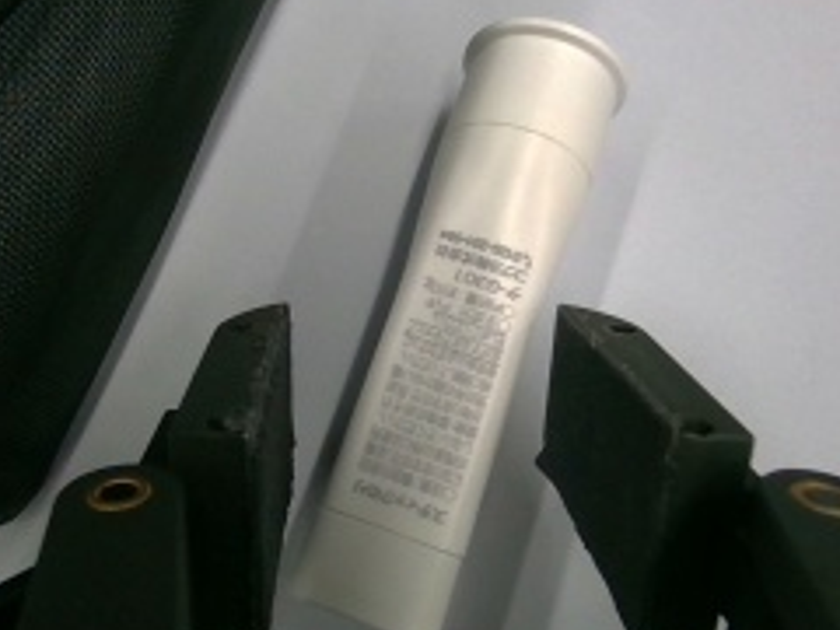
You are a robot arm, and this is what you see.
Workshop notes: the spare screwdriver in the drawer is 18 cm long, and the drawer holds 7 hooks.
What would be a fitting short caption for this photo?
White tube between black gripper jaws
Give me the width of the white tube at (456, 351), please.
That'd be about 19 millimetres.
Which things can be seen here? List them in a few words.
White printed tube, black gripper jaws, black mesh item, pale surface
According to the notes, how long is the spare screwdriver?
The spare screwdriver is 18 cm long.
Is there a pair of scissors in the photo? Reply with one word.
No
